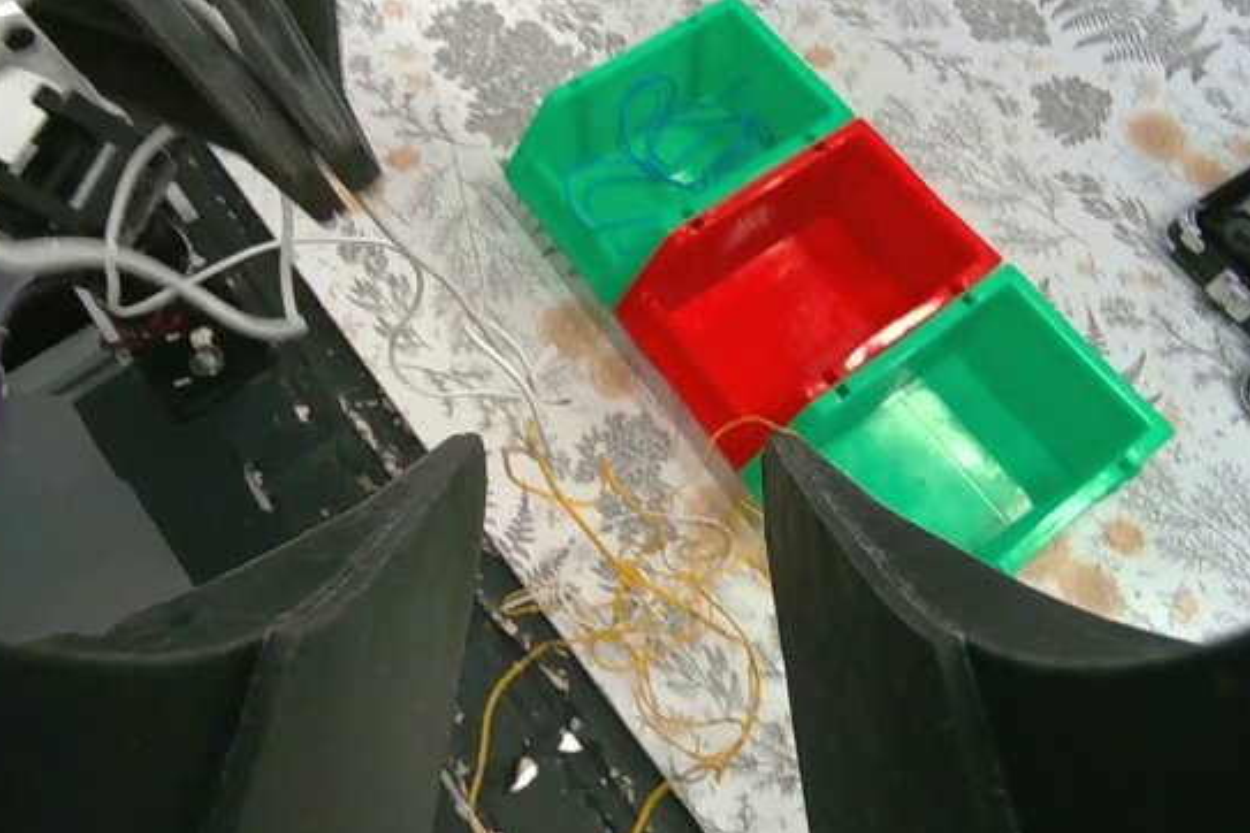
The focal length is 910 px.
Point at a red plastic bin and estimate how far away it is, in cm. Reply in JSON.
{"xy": [781, 288], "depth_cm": 56.8}
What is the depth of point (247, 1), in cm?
13.8
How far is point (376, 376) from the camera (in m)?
0.547
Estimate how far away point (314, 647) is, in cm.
7.2
